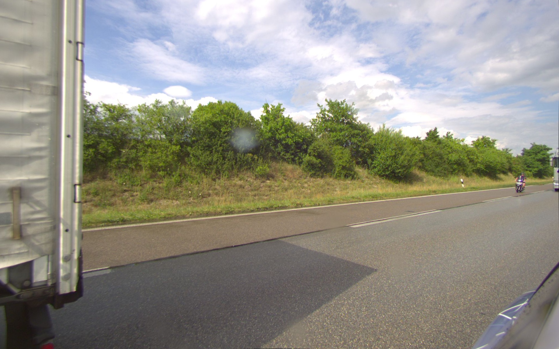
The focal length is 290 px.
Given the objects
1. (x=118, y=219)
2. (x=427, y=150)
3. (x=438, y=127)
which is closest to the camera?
(x=118, y=219)

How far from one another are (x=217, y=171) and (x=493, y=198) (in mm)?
16355

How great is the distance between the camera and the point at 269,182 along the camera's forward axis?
1985 cm

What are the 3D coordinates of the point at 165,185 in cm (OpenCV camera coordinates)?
(-583, 74, 1524)

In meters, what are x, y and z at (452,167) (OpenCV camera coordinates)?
(25.19, -0.48, 41.18)

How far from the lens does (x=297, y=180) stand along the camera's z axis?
21.6 meters

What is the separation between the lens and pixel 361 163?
29971 millimetres

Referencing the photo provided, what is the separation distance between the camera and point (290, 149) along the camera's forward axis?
76.2 feet

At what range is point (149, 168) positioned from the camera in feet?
53.0

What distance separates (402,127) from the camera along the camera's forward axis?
31019 mm

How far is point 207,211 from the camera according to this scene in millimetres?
9958

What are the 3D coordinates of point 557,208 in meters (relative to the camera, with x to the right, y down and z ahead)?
(11.98, 1.53, 12.30)

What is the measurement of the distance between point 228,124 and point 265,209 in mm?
9820

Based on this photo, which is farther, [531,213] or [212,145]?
[212,145]

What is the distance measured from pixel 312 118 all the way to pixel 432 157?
19.4 meters

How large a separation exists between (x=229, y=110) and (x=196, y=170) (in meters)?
5.39

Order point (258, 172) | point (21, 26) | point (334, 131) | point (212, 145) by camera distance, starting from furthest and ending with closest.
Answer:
point (334, 131)
point (258, 172)
point (212, 145)
point (21, 26)

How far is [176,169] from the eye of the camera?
16369 millimetres

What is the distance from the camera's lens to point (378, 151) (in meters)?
30.0

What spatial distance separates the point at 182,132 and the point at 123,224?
36.3 ft

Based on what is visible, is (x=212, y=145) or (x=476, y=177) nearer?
(x=212, y=145)

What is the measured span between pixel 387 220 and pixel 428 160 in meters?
33.8

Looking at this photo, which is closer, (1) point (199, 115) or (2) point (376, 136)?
(1) point (199, 115)
